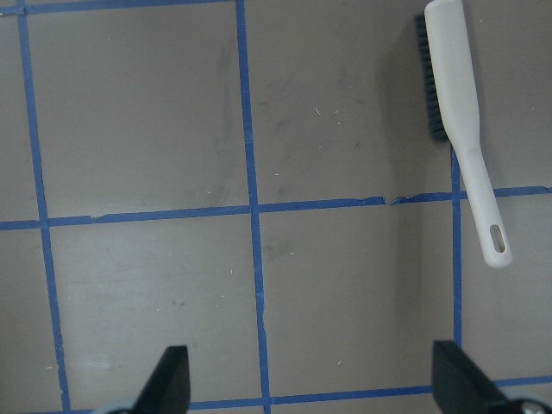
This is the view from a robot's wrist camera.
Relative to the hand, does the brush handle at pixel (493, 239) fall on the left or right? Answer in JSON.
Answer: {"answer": "right"}
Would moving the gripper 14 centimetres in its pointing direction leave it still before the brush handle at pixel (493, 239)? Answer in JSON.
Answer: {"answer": true}
